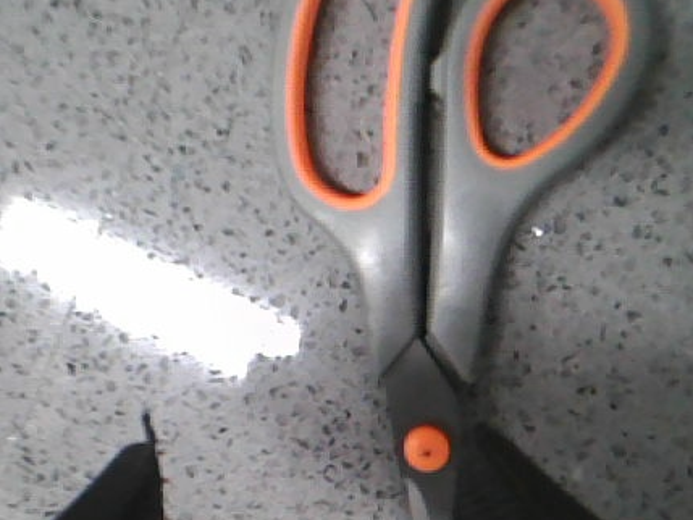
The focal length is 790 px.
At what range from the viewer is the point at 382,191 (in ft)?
0.567

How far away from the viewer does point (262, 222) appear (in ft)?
0.607

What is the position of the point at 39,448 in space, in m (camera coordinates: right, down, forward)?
(-0.076, 0.046, 0.192)

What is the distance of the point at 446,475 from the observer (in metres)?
0.175

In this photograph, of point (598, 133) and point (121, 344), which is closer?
point (598, 133)

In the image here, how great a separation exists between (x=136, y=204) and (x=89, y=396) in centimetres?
4.8

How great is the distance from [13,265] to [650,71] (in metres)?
0.153

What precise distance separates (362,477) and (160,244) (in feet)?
0.238

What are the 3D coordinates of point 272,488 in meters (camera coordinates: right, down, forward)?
(-0.018, 0.054, 0.185)

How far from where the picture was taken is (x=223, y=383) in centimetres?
18.6

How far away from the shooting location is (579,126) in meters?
0.166

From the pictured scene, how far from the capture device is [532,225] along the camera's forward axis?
0.583ft

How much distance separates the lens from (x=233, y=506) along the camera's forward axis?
0.611ft

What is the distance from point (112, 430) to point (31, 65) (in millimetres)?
91

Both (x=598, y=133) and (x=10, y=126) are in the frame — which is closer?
(x=598, y=133)

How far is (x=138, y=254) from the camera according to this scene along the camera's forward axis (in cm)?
18.9

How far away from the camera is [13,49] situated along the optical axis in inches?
7.55

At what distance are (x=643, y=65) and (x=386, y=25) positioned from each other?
5.5 centimetres

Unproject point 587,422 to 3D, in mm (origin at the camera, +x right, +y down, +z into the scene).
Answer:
(53, 36, 176)

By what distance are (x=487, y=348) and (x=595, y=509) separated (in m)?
0.042
